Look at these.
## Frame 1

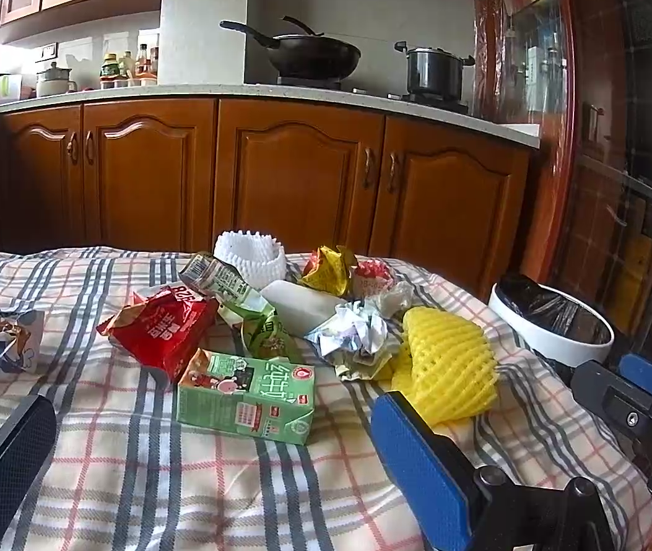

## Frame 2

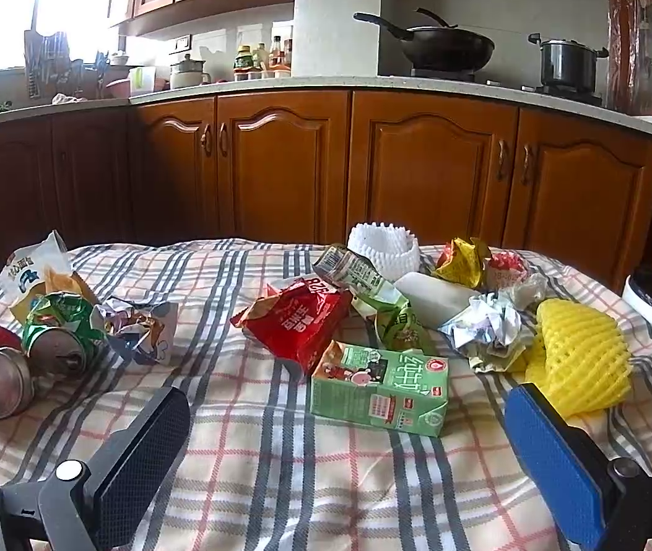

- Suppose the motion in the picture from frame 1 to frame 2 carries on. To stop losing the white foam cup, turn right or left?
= right
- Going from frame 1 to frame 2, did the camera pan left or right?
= left
